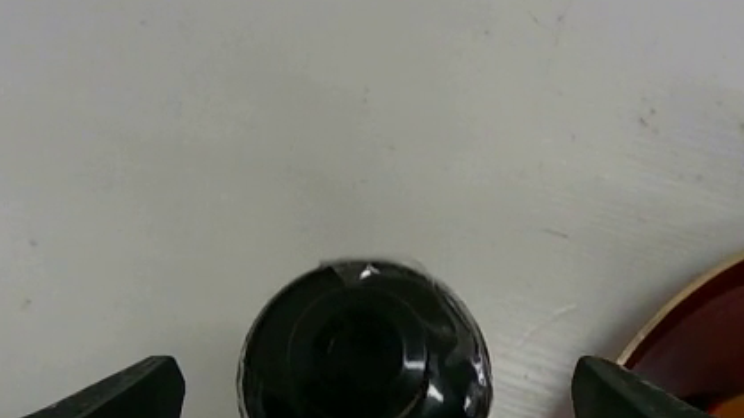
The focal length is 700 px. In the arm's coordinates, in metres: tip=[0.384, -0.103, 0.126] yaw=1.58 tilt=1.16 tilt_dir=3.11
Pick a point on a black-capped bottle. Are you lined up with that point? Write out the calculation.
Black-capped bottle: at (365, 381)
Going straight down, the gripper lands at: (374, 373)
Offset right in the image ~ -0.003 m
Offset up in the image ~ -0.006 m
Image right, in the arm's axes = (cos(yaw), sin(yaw)) = (cos(1.58), sin(1.58)) = (-0.009, 1.000)
Image up, in the arm's axes = (-sin(yaw), cos(yaw)) = (-1.000, -0.009)
Move = offset right * image right + offset up * image up = -0.003 * (-0.009, 1.000) + (-0.006) * (-1.000, -0.009) = (0.006, -0.003) m
Target = tip + move = (0.384, -0.103) + (0.006, -0.003) = (0.390, -0.106) m
Distance to move = sqrt(0.006**2 + (-0.003)**2) = 0.007 m
Lined up (within 0.02 m)? 0.007 < 0.02, so yes
